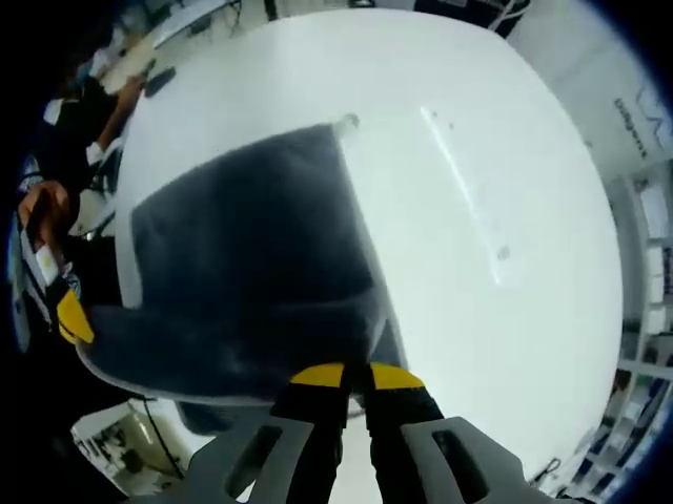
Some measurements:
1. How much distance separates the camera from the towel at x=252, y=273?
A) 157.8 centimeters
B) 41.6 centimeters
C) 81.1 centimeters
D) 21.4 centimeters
D)
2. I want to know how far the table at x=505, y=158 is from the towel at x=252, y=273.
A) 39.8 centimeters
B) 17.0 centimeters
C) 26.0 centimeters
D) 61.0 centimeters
A)
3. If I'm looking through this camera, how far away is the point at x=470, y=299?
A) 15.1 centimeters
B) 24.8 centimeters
B)
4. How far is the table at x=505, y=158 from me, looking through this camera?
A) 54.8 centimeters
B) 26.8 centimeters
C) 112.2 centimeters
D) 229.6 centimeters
B)
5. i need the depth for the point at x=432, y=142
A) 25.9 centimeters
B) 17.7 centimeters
A)
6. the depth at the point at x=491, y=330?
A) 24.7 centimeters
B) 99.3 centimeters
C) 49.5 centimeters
A)
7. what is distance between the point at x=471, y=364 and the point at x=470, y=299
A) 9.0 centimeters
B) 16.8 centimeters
A)
